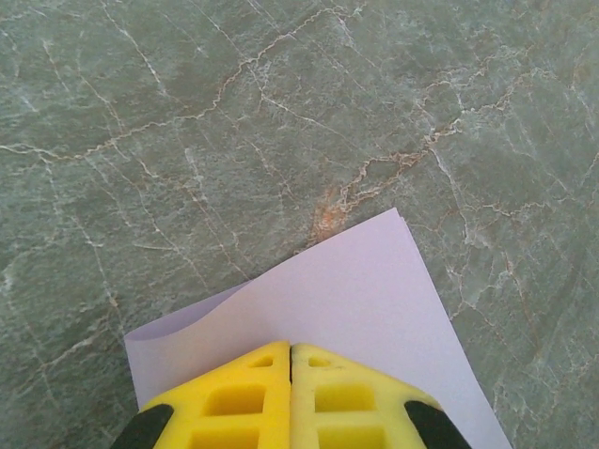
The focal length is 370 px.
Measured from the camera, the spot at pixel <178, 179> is 96mm away.
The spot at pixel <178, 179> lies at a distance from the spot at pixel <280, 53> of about 60mm.
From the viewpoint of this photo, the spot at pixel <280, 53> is 124mm away.
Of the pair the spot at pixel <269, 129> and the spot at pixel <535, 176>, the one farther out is the spot at pixel <535, 176>.
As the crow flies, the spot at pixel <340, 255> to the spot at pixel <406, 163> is 50mm.
